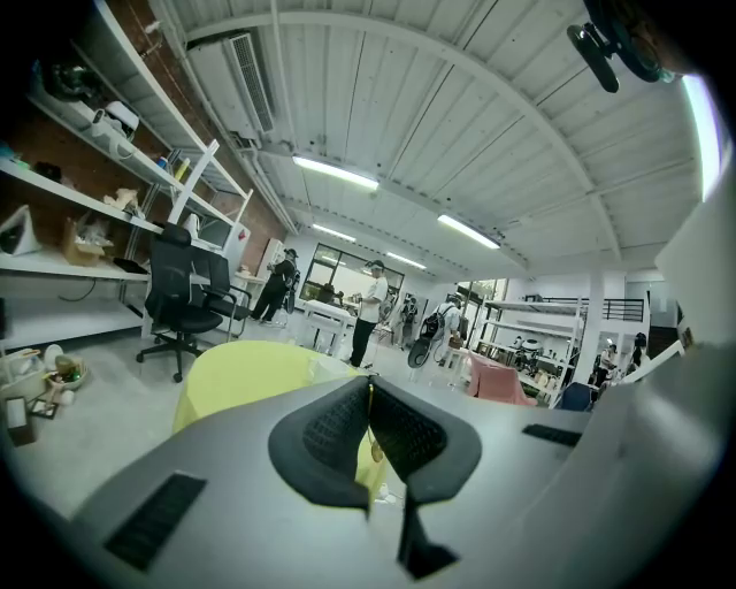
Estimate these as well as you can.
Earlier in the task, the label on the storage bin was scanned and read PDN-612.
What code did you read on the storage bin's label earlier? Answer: PDN-612
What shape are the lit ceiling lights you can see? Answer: They are long, straight strips.
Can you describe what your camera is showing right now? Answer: I see my dark gripper fingers in front of a bright workshop-like room with white shelves, an office chair, a yellow-green covered surface and several people standing in the background.
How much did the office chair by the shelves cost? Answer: I can't tell the chair's price from the photo.
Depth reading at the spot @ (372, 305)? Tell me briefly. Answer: The depth is 8.6 ft.
